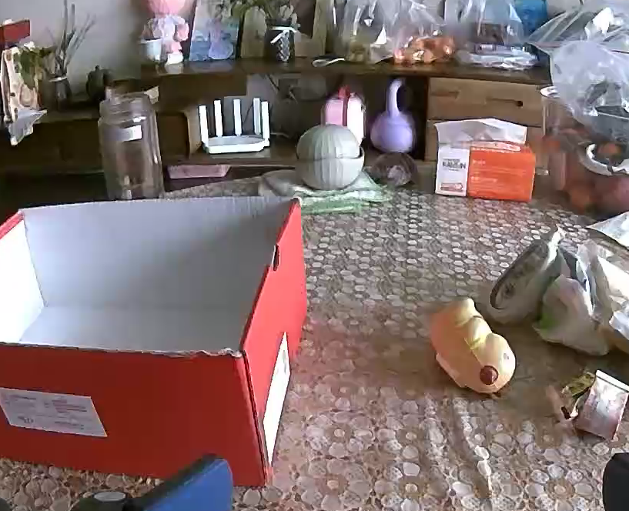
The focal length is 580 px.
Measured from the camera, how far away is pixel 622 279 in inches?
18.26

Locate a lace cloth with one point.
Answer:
(409,502)

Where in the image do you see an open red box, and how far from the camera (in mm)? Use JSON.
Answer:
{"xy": [117, 377], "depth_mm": 309}

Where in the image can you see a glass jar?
(130, 146)

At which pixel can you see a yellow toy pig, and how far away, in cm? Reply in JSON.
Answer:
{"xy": [472, 355], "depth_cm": 39.8}

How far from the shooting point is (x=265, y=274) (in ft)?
1.192

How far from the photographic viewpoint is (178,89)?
2.106 meters

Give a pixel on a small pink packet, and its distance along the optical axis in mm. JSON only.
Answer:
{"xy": [601, 405], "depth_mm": 353}

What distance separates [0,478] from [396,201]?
577 mm

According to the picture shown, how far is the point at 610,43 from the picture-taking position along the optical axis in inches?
25.78

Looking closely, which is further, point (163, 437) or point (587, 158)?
point (587, 158)

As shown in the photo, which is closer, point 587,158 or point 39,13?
point 587,158

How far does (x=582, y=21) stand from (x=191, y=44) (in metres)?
1.839

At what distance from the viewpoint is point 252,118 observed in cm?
217.7

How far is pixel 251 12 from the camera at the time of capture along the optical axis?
210.0 cm

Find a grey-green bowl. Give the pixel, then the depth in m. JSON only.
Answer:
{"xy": [330, 168], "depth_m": 0.753}

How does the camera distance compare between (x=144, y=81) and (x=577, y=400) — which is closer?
(x=577, y=400)

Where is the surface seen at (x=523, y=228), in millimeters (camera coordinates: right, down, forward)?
(253, -37, 676)

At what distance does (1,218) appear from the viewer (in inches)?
86.33

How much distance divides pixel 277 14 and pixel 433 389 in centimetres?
194.0

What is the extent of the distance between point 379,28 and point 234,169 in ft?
2.687

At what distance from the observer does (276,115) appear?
7.396ft

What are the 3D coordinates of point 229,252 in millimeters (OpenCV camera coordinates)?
(-75, -4, 505)
